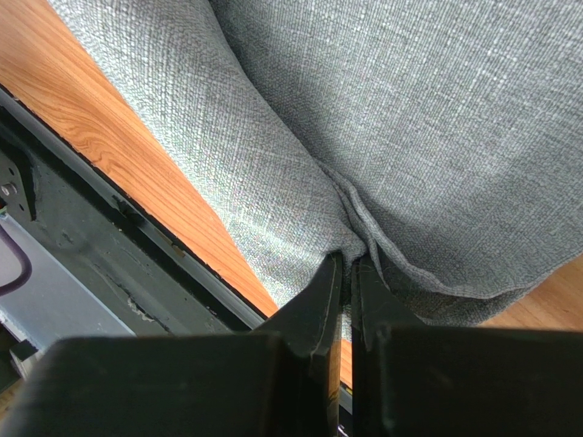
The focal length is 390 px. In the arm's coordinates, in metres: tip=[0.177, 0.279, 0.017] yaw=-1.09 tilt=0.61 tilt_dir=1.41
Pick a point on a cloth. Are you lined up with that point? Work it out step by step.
Cloth: pixel (444, 135)
Spot straight below the gripper: (352, 254)
Offset right in the picture: about 0.031 m
Offset up in the picture: about 0.054 m
Picture right, in the arm's axes = (cos(yaw), sin(yaw)) = (cos(-1.09), sin(-1.09)) = (0.462, -0.887)
Picture up, in the arm's axes = (-sin(yaw), cos(yaw)) = (0.887, 0.462)
Move = offset right * picture right + offset up * picture up = 0.031 * (0.462, -0.887) + 0.054 * (0.887, 0.462) = (0.062, -0.003) m
Target = tip + move = (0.177, 0.279) + (0.062, -0.003) = (0.239, 0.276) m
Length of the move = sqrt(0.062^2 + (-0.003)^2) = 0.062 m
Lined up (within 0.02 m)? 0.062 >= 0.02, so no
